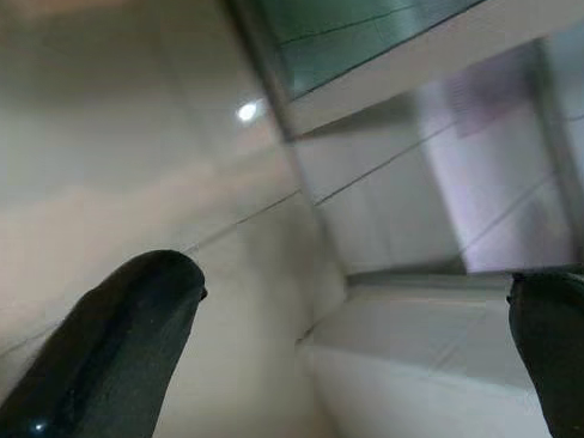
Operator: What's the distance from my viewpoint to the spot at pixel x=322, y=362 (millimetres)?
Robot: approx. 832 millimetres
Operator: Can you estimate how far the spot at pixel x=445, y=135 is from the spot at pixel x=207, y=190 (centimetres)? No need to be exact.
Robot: approx. 53 centimetres
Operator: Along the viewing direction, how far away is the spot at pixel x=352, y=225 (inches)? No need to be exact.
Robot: approx. 36 inches
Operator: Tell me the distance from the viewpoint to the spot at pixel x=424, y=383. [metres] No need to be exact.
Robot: approx. 0.63 metres
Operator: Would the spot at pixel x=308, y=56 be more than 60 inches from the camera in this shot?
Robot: no
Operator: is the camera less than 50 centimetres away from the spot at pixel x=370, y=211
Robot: no
